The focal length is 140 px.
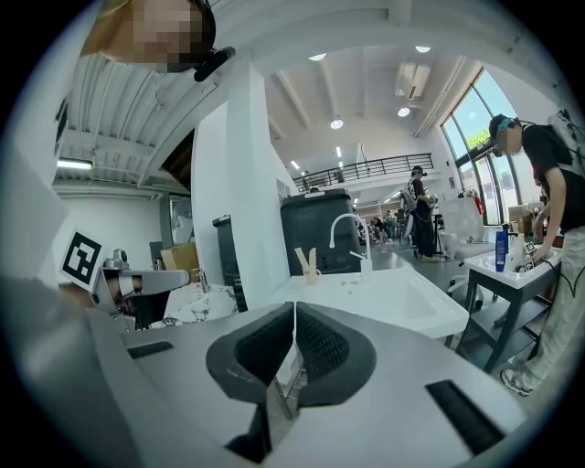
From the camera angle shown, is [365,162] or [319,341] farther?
[365,162]

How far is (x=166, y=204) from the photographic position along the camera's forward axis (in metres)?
1.658

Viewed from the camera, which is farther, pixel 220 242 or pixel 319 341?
pixel 220 242

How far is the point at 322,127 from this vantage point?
15.890 ft

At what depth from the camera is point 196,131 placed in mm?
1253

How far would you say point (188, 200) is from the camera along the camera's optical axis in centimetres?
192.0

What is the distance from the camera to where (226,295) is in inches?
29.53

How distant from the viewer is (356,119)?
171.45 inches

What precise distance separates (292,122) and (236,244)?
20.303 ft

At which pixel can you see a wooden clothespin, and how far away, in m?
[309,269], 0.724 m

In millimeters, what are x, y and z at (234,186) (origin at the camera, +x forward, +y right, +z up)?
(738, -348, 279)

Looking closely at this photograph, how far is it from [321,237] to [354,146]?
586.1cm

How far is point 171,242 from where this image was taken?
1.664 meters

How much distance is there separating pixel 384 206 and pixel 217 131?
18.949ft

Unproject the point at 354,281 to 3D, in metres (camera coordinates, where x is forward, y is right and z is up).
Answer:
(0.664, 0.310, -0.245)

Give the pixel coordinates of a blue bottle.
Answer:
(502, 249)

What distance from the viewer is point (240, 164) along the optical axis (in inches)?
28.21

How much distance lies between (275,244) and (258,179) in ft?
1.262

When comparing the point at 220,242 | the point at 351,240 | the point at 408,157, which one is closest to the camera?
the point at 351,240
